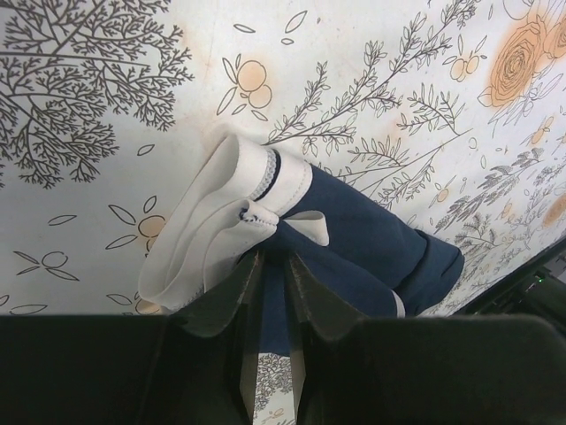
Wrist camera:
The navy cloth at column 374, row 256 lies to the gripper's right.
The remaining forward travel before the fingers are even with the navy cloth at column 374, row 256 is 1.9 centimeters.
